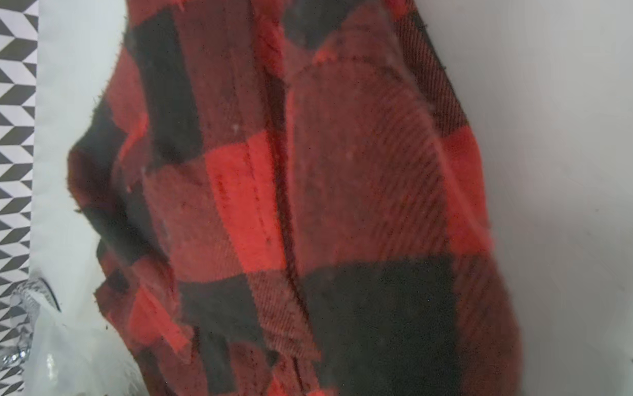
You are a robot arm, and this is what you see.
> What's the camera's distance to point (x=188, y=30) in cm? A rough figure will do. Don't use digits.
Nine centimetres
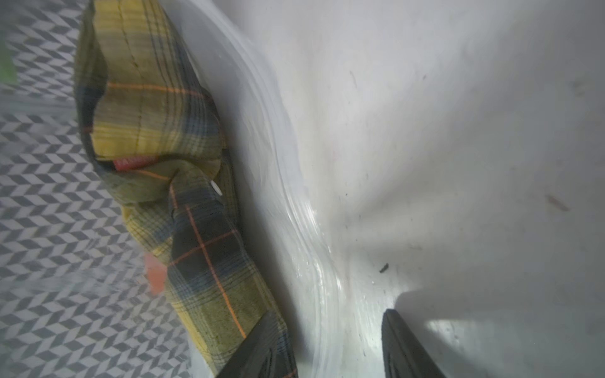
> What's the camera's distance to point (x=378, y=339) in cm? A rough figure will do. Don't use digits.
Ten centimetres
